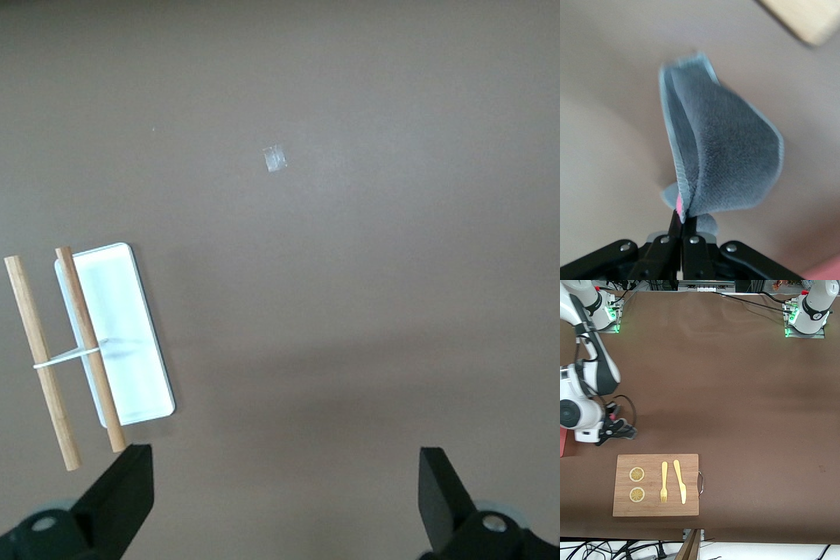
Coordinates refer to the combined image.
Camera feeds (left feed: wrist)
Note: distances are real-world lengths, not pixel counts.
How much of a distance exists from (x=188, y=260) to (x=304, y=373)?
214mm

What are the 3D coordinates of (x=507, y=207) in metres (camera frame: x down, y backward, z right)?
(-0.090, -0.543, 0.283)

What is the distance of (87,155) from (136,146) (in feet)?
0.223

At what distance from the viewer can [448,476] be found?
123 mm

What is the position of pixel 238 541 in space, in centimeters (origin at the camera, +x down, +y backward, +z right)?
(36.6, -63.2, -5.8)

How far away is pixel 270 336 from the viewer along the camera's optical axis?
0.600 meters

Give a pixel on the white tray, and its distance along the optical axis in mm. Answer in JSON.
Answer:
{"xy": [132, 348], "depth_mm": 626}

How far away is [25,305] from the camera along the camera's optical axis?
50.2 centimetres

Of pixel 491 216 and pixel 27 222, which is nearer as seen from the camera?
pixel 491 216

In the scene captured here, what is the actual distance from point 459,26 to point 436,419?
0.495m

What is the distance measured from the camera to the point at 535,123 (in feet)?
1.736

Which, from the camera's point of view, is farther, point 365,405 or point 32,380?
point 32,380

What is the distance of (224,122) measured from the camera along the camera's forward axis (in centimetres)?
58.5

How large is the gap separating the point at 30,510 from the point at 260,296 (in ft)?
1.514

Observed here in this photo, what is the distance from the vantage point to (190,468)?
633mm

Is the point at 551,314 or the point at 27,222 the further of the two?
the point at 27,222

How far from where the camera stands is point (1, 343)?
656 mm

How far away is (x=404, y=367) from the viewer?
578 millimetres
